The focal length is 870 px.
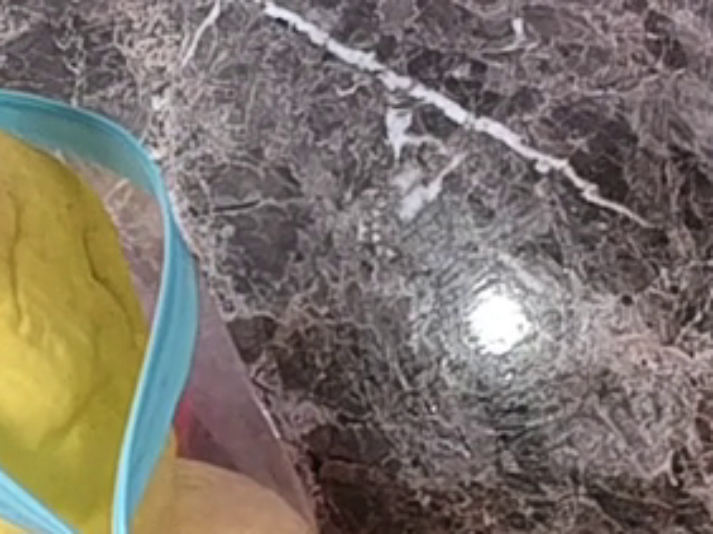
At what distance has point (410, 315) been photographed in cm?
24.5

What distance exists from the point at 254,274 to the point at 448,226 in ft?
0.204

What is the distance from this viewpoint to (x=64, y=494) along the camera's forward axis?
4.88 inches

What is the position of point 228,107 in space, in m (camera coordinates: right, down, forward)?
(-0.046, -0.058, 0.308)

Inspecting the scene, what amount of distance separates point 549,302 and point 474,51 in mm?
97

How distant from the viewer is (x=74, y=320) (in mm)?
143

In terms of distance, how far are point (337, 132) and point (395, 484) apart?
0.121 m

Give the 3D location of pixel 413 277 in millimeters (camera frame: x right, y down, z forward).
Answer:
(16, 3, 250)

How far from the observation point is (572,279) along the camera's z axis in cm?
23.4

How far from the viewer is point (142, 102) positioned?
0.326 m

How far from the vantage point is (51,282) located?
0.146 meters

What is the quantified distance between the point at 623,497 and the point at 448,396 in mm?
54

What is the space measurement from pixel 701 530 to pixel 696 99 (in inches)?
5.02

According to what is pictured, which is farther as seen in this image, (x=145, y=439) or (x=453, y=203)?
(x=453, y=203)

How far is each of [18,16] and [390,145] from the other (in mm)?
225

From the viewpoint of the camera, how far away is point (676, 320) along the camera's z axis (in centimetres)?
21.9

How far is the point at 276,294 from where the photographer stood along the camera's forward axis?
0.859 feet

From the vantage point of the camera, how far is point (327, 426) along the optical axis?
0.773 ft

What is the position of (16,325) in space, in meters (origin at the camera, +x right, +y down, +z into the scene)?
(-0.056, 0.010, 0.136)

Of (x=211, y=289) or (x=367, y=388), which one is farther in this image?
(x=211, y=289)

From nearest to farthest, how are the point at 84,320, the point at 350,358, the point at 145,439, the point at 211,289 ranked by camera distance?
the point at 145,439, the point at 84,320, the point at 350,358, the point at 211,289

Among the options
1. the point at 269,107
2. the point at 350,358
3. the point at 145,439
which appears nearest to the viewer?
the point at 145,439
